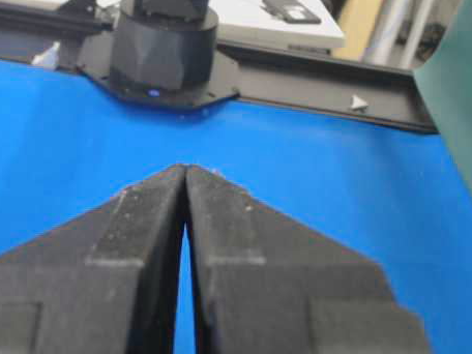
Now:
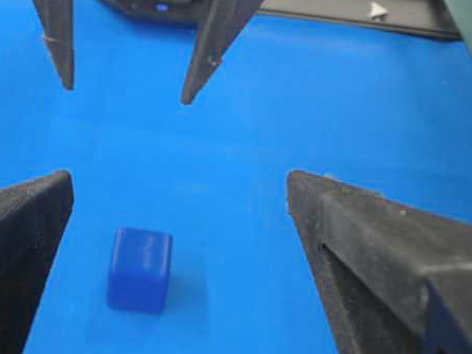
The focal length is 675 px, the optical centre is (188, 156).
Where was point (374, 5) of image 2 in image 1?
[354, 98]
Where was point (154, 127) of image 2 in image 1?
hidden
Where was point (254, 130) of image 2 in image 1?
hidden
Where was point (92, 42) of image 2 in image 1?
[86, 124]
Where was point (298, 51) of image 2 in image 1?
[282, 138]
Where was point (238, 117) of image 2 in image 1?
hidden
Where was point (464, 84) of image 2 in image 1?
[439, 175]
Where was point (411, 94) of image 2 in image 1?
[389, 184]
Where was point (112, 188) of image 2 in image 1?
hidden
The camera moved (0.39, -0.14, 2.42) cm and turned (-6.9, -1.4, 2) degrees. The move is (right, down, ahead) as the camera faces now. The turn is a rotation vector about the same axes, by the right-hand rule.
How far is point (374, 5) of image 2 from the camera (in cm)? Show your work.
Match in image 1: (354, 98)
Lens distortion: small
Corrected for the turn = (354, 98) rotated by (6.9, 1.4, -2) degrees = (371, 8)
Disparity in x = 371 - 374 = -3 px, too small to triangulate
Estimated depth ≈ 81.9 cm
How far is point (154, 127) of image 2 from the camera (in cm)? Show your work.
Match in image 1: hidden, so can't triangulate
Estimated depth ≈ 60.0 cm
